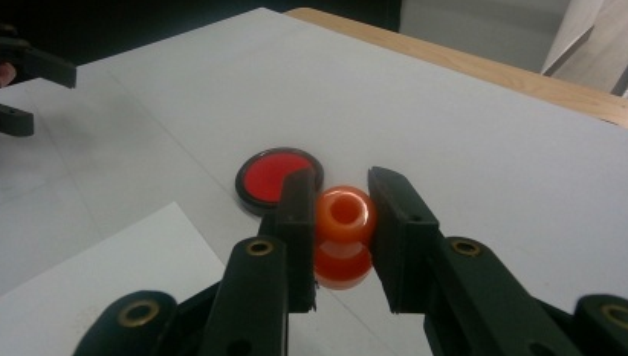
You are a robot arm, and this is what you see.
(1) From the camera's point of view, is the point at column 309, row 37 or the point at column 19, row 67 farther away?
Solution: The point at column 309, row 37.
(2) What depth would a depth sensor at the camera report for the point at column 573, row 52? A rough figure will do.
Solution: 1.76 m.
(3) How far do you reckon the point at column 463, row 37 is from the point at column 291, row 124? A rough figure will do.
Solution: 1.57 m.
